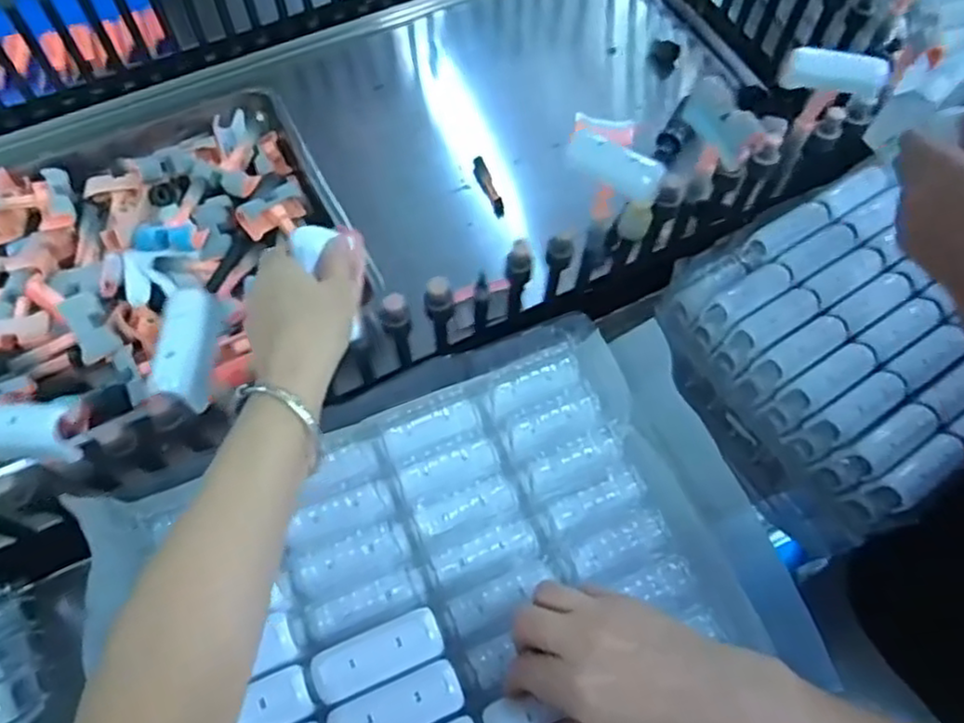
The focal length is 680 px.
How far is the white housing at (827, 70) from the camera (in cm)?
56.2
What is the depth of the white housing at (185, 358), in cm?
44.5
